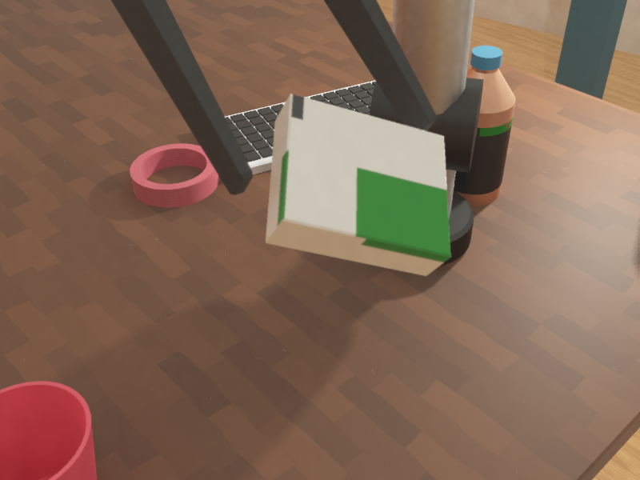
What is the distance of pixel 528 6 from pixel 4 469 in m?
3.265

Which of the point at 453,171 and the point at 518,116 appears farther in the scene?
the point at 518,116

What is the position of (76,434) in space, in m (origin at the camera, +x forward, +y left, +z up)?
(0.481, 0.168, -0.134)

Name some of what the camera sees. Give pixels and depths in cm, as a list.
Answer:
- box (358, 188): 28.8 cm

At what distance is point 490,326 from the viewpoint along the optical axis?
2.033 feet

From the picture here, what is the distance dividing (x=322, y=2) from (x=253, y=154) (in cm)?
55.6

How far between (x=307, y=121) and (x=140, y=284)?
0.425 metres

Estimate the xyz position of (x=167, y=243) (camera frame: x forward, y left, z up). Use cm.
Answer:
(72.2, 15.8, -0.4)

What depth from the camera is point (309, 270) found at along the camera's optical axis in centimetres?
68.5

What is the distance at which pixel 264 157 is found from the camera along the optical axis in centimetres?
82.3

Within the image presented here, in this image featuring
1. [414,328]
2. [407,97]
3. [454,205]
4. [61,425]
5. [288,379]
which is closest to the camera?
[407,97]

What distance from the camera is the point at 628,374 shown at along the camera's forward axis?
57.5cm

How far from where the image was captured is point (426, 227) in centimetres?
29.3

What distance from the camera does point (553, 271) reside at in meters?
0.676

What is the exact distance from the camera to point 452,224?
68.1 cm

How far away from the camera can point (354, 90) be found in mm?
951

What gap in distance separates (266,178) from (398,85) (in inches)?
19.31

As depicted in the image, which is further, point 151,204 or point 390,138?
point 151,204
